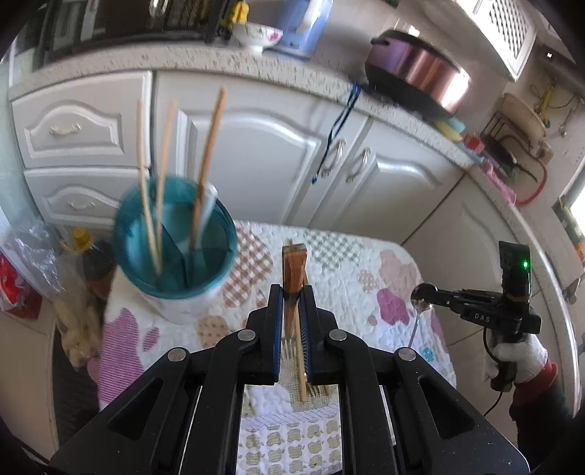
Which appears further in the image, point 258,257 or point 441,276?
point 441,276

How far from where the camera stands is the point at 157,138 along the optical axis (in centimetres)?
38.2

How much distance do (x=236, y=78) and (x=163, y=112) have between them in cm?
15.9

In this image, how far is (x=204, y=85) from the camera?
31.8cm

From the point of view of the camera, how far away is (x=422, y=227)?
0.765 m

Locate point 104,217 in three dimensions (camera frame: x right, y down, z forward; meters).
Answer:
(-0.510, -0.058, 0.462)

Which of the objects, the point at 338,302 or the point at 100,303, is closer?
the point at 338,302

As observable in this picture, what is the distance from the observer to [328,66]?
664mm

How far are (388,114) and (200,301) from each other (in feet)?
1.575

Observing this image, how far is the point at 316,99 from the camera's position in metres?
0.374

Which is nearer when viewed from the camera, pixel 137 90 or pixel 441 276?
pixel 137 90

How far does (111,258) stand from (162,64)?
553mm

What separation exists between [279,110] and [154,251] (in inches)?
13.49

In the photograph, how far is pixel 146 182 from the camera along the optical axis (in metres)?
0.186

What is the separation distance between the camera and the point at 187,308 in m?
0.190

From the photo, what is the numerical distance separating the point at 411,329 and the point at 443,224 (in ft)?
1.639

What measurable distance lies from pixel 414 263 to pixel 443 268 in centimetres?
29.9

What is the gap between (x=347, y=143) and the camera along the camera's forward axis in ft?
1.544

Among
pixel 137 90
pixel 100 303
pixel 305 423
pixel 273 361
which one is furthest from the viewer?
pixel 100 303

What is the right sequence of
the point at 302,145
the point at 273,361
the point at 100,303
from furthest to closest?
the point at 100,303, the point at 302,145, the point at 273,361

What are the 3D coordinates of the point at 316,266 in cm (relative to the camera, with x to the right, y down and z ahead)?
(4.6, 4.6, 38.3)

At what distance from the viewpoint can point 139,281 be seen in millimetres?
157

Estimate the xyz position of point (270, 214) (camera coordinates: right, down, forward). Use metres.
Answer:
(-0.053, -0.068, 0.624)
